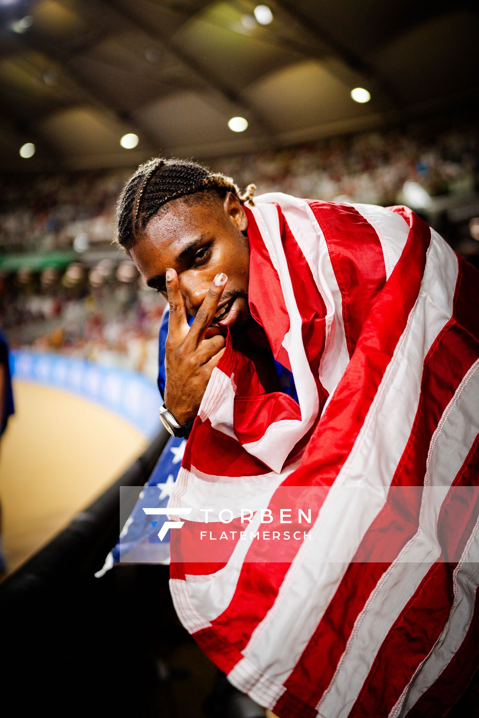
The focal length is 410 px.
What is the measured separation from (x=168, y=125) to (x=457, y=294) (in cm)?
1094

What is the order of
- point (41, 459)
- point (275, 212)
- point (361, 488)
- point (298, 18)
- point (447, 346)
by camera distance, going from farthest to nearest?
1. point (298, 18)
2. point (41, 459)
3. point (275, 212)
4. point (447, 346)
5. point (361, 488)

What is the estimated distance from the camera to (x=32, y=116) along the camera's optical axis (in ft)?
35.5

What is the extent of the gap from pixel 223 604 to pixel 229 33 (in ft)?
29.3

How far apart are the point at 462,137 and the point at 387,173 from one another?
156 cm

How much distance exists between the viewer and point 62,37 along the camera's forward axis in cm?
780

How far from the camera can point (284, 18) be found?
6.77m

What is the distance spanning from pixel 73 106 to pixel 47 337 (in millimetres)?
7272

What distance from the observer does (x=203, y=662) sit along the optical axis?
1.79 meters

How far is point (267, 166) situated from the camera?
11266mm

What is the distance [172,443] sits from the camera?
1.29 meters

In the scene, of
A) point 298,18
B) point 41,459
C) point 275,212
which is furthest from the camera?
point 298,18

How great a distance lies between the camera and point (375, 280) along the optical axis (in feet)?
2.93

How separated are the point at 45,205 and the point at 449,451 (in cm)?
1682

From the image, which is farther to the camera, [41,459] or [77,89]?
[77,89]

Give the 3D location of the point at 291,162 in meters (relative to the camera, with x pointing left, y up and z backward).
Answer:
(-1.39, 5.27, -10.98)

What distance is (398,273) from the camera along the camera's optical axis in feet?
2.80

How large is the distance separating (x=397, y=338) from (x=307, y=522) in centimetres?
38

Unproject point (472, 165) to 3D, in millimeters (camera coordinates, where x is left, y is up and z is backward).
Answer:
(-4463, 3710, -7871)

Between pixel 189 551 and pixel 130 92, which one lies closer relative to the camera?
pixel 189 551

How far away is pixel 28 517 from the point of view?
11.6 feet

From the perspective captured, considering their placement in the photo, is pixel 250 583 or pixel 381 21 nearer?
pixel 250 583

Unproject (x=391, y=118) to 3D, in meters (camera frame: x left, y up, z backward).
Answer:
(-3.49, 5.51, -9.41)
